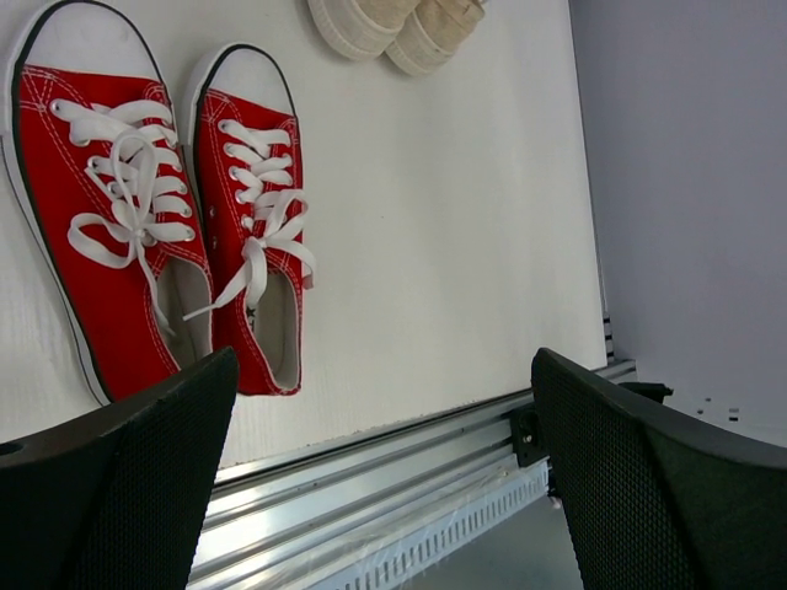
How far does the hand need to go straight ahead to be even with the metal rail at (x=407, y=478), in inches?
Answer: 3.1
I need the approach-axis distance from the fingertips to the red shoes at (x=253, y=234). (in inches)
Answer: 6.0
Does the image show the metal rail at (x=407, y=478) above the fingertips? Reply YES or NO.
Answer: NO
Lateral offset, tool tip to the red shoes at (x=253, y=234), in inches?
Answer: 3.4 to the left
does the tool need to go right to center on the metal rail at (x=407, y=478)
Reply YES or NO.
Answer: YES
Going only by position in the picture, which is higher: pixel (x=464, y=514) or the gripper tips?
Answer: the gripper tips
